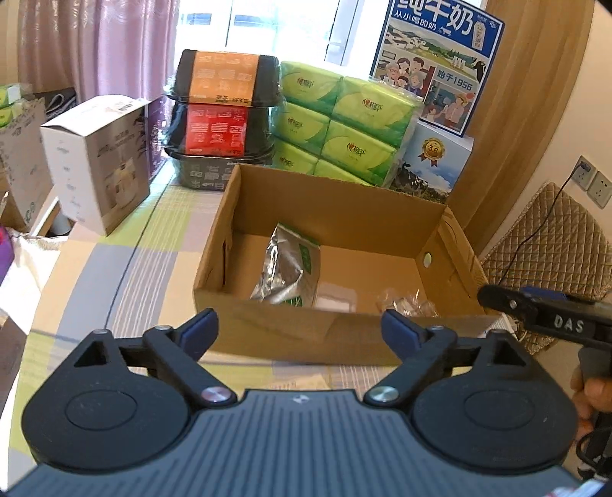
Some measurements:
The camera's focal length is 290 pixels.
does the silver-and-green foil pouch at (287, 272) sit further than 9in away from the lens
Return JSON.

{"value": true}

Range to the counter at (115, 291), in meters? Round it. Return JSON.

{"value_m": 0.33}

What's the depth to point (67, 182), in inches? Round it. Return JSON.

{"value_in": 13}

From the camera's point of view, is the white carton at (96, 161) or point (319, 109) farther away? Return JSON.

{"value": "point (319, 109)"}

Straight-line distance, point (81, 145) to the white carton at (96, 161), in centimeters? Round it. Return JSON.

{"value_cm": 4}

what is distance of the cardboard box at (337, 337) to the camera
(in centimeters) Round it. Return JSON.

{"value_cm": 27}

